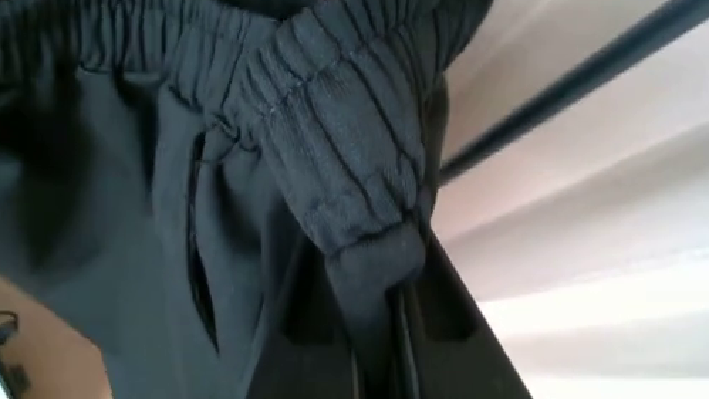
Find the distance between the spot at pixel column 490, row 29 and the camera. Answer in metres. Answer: ~0.629m
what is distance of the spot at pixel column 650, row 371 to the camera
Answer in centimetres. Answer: ~62.9cm
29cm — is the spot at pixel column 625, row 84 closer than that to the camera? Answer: Nope
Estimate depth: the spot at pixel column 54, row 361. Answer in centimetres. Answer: ~92.8cm
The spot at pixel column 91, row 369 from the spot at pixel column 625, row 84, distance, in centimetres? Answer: ~110.0cm
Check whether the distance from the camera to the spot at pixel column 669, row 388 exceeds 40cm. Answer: Yep
